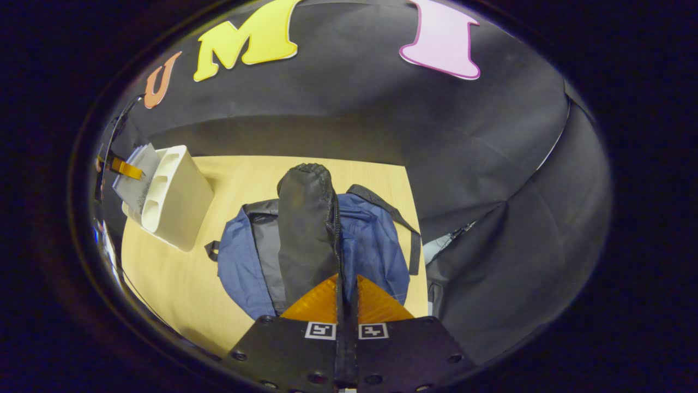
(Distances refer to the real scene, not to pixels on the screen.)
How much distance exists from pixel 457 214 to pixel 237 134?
2.713ft

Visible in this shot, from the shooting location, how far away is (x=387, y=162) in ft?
1.743

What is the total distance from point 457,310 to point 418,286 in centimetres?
51.6

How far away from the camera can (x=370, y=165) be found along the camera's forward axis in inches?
21.62

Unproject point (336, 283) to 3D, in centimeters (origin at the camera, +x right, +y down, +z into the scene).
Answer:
(-0.6, 5.9, 12.4)

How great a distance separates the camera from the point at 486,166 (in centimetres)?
40.5

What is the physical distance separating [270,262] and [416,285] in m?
0.339

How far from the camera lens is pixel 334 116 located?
371 millimetres

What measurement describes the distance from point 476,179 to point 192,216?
32.98 inches

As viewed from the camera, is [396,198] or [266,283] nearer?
[266,283]

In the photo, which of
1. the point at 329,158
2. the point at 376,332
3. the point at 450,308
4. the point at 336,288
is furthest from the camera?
the point at 450,308

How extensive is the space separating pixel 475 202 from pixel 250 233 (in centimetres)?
69.0

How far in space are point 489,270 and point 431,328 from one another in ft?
2.355

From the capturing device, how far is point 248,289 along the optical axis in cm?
29.5

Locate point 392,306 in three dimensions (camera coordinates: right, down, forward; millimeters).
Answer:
(29, 64, 92)

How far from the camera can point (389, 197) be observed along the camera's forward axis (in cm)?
49.2

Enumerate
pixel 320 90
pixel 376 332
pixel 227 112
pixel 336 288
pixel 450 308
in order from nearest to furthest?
1. pixel 376 332
2. pixel 336 288
3. pixel 320 90
4. pixel 227 112
5. pixel 450 308

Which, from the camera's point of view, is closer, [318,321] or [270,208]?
[318,321]

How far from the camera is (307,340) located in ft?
0.187

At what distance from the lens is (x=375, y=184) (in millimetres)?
513

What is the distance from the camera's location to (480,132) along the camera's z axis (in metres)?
0.331

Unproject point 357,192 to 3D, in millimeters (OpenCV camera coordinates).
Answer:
(30, -52, 403)

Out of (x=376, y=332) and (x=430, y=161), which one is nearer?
(x=376, y=332)
